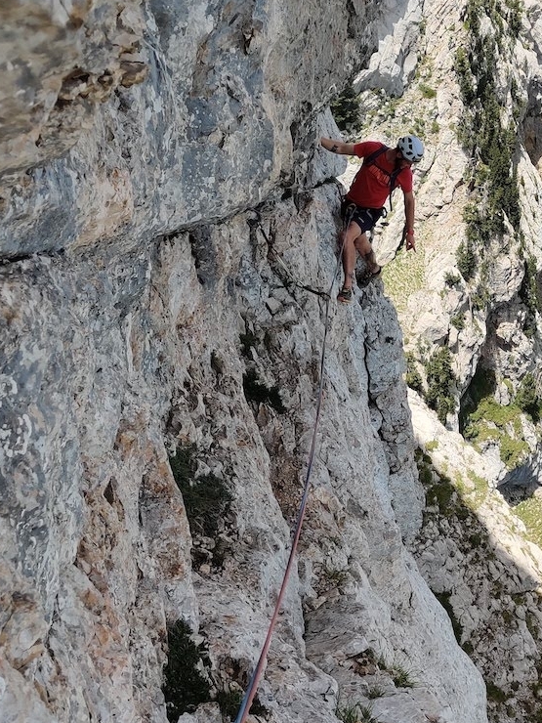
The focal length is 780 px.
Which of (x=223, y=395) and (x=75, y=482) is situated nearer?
(x=75, y=482)

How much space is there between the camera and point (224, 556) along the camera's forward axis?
1016cm

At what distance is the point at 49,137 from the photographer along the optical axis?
14.8 feet

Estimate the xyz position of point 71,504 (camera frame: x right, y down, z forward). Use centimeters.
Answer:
(-144, 102, 601)

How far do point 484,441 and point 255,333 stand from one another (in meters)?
34.2

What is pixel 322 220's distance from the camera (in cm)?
1695

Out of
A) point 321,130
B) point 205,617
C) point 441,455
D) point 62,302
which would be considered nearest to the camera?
point 62,302

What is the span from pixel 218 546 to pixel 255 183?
183 inches

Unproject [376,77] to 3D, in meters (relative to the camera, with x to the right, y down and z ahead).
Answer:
(5.64, -15.17, 40.16)

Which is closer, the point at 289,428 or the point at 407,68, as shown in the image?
the point at 289,428

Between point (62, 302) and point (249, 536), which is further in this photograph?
point (249, 536)

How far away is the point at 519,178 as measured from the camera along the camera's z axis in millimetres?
52699

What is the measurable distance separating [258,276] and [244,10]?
20.1ft

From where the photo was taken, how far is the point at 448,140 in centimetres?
4252

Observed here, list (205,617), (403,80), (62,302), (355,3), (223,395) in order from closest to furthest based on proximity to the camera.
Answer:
1. (62,302)
2. (205,617)
3. (223,395)
4. (355,3)
5. (403,80)

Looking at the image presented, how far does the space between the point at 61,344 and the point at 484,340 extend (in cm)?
4218

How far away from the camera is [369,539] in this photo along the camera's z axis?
15918 millimetres

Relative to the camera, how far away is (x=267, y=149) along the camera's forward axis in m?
10.3

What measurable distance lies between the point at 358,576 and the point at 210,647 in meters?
4.88

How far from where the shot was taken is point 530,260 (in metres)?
48.9

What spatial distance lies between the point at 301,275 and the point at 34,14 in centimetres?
1212

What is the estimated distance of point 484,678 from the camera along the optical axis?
99.4 ft

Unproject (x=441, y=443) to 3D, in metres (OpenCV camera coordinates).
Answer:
(7.00, 3.25, 32.27)
